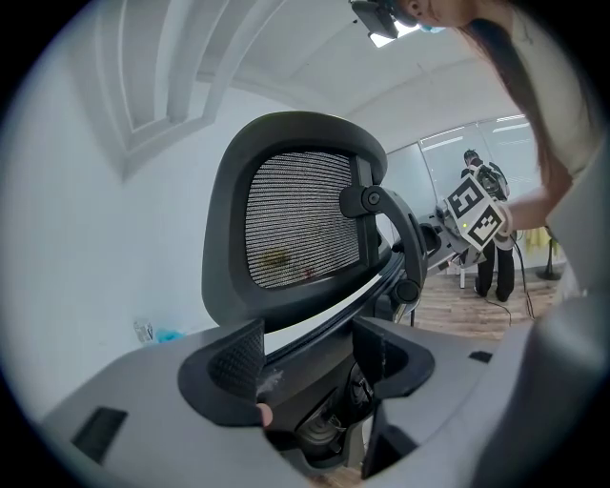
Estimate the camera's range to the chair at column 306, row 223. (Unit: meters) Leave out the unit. 0.115
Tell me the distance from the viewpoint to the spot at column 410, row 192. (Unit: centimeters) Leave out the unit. 195.8
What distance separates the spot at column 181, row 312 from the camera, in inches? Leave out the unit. 21.6
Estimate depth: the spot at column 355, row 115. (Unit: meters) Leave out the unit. 2.006
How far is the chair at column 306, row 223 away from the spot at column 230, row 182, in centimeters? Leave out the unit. 6.5
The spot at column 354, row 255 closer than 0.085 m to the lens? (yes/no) No
